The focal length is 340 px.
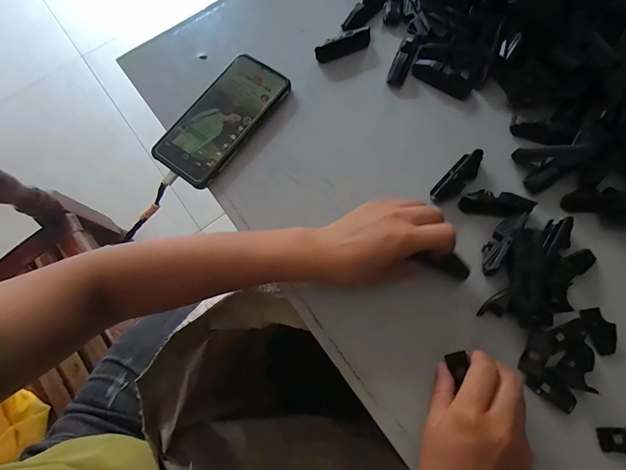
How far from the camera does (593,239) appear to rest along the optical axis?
0.34 m

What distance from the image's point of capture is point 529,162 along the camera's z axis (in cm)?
36.4

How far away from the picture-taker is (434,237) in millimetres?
283

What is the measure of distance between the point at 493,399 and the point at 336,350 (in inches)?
5.27

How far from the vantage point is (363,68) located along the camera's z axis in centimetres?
42.0

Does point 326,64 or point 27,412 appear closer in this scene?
point 326,64

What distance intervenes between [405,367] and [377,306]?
0.06 meters

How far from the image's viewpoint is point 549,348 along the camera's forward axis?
31.5cm

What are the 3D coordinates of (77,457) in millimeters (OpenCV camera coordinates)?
(-246, 232, 353)

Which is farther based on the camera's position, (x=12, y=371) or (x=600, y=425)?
(x=600, y=425)

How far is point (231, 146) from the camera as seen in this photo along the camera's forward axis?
0.38 m

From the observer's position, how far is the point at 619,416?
0.30m

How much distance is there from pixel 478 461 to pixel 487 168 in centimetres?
28.3

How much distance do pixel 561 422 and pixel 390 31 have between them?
1.526ft

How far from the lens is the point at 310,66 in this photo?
0.42 m

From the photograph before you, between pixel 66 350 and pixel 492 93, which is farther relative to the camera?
pixel 492 93

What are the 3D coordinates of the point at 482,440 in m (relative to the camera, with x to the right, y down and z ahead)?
(0.121, 0.147, 0.242)

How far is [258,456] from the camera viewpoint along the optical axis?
425 millimetres

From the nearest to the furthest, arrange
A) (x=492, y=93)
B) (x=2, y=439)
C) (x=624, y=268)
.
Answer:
(x=624, y=268)
(x=492, y=93)
(x=2, y=439)

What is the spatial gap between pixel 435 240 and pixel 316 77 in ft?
0.85

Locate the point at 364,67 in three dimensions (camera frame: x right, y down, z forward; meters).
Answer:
(0.064, -0.209, 0.420)

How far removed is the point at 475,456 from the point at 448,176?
0.26 meters

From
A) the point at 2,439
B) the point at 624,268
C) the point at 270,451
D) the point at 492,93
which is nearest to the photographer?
the point at 624,268
